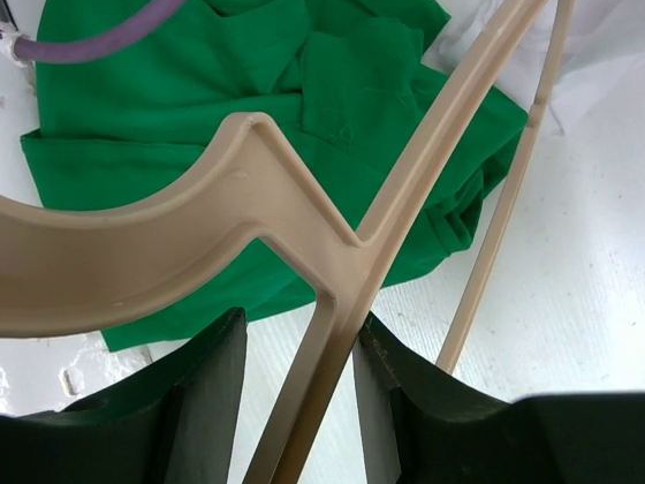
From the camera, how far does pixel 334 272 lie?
115 mm

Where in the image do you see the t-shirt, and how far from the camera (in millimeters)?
(175, 93), 267 millimeters

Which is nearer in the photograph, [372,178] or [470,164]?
[372,178]

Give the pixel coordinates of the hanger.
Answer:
(118, 243)

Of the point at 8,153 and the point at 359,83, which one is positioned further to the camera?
the point at 8,153

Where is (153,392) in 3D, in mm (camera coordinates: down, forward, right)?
(27, 79, -30)

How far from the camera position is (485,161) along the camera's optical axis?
300 mm

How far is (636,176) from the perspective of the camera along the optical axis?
352mm

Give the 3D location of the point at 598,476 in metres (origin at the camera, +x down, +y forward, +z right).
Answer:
(0.016, 0.030, 0.018)

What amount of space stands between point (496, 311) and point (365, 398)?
0.27 metres

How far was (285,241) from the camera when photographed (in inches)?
4.12

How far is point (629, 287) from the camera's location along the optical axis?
354 millimetres

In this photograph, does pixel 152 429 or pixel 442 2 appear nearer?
pixel 152 429

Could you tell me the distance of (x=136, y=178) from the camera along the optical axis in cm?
26.7

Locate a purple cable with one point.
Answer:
(99,47)

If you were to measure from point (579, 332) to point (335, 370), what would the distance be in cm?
30.5

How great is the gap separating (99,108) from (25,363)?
6.95 inches

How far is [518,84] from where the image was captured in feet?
1.08

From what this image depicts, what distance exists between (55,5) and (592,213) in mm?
397

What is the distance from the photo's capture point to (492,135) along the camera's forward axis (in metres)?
0.28
